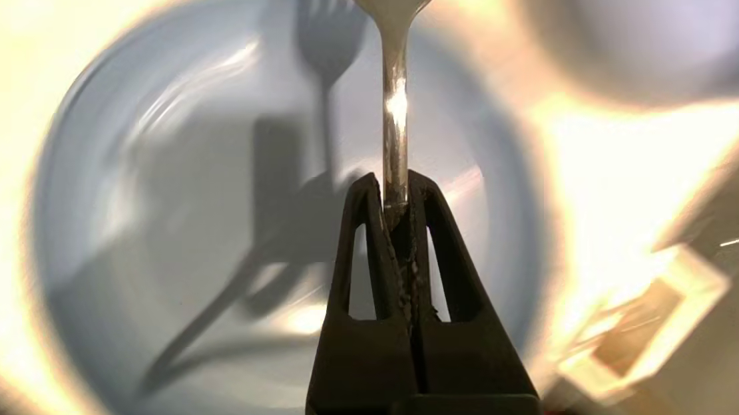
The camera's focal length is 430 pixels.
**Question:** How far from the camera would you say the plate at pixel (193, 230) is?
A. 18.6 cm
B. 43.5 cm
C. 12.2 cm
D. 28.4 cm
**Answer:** A.

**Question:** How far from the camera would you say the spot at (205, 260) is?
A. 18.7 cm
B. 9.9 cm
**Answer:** A.

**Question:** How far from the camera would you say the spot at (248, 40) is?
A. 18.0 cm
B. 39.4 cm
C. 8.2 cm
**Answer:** A.

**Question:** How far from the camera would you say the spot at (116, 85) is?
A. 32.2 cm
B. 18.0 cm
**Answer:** B.

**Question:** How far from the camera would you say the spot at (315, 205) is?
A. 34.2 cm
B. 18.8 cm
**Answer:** B.

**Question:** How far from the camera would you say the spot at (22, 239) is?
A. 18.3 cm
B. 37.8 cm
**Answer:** A.

